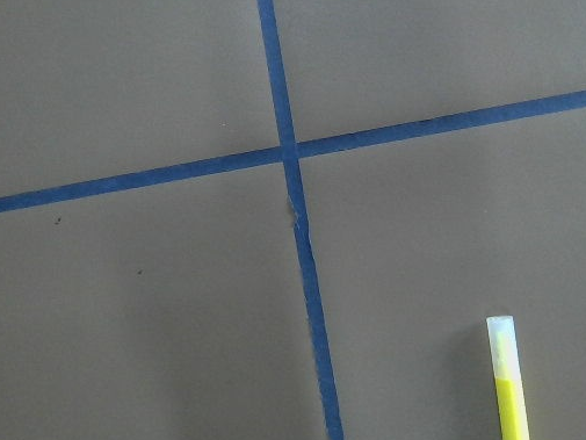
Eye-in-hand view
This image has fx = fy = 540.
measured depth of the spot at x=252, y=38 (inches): 13.7
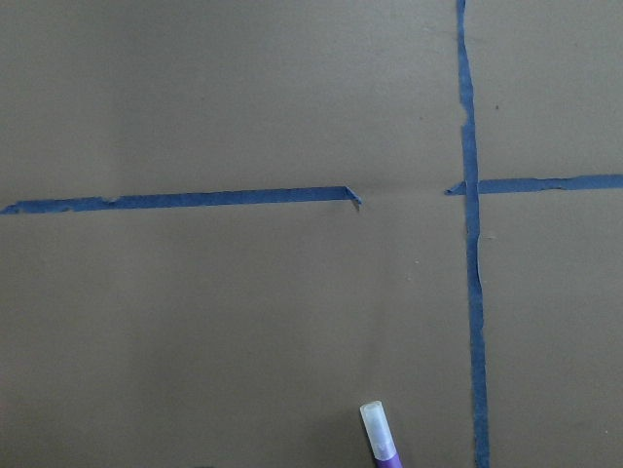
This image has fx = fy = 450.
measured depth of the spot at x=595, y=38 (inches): 12.8
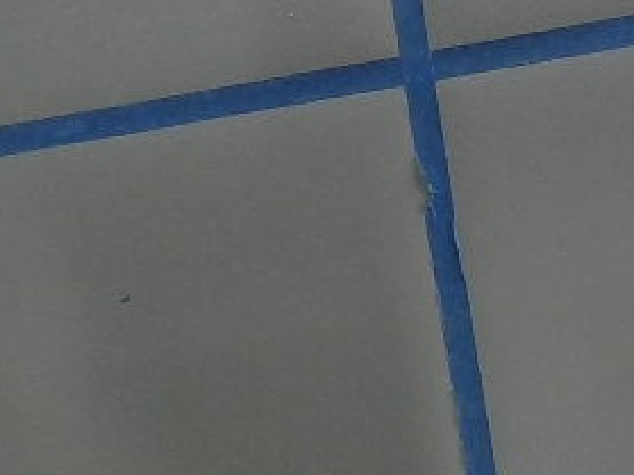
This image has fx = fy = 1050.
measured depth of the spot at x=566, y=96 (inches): 13.1
